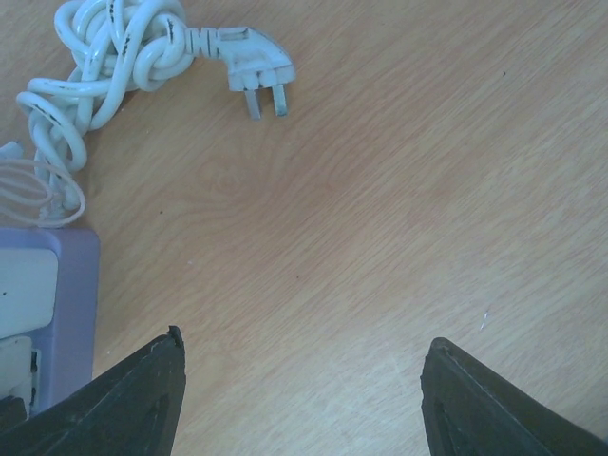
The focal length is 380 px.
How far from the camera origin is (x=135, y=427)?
7.3 centimetres

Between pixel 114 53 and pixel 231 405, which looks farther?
pixel 231 405

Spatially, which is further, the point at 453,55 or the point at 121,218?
the point at 121,218

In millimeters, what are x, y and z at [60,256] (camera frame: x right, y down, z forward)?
(-126, 16, 193)

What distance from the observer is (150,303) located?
0.721ft

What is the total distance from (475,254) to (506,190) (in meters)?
0.036

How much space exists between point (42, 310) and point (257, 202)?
11.9cm

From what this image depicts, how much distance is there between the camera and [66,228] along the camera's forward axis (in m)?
0.221

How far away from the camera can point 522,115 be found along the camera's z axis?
188mm

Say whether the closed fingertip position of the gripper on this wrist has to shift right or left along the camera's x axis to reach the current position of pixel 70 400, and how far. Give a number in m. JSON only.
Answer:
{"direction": "left", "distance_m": 0.038}

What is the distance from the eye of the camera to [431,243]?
0.195m

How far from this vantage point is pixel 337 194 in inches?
7.98

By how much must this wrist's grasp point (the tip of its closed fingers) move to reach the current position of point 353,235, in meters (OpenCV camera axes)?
(0.028, -0.029, 0.106)

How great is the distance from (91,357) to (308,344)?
0.132 meters

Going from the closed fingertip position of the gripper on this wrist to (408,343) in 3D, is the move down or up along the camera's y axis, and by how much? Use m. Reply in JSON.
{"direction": "down", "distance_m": 0.029}

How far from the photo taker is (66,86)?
185 millimetres

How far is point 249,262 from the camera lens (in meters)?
0.210

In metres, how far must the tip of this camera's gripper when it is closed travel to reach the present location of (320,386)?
0.122

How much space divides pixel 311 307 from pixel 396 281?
4.8 cm

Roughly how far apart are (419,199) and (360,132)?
0.048 meters

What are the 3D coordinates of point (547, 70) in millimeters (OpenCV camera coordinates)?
(124, -78, 186)

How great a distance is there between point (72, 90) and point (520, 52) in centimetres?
22.7

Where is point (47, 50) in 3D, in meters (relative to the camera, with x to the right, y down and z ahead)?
(-0.159, -0.110, 0.232)

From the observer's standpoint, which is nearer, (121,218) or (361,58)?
(361,58)

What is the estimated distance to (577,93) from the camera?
18.4cm
